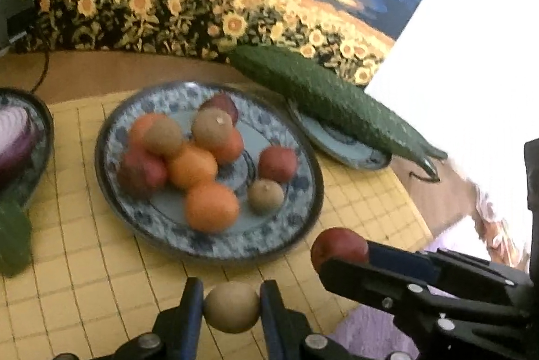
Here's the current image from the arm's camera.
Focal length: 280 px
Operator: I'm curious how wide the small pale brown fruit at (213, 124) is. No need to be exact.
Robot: 24 millimeters.
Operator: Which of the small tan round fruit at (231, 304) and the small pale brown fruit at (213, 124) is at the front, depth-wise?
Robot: The small tan round fruit.
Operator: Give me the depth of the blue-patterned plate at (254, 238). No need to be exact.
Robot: 187 millimeters.
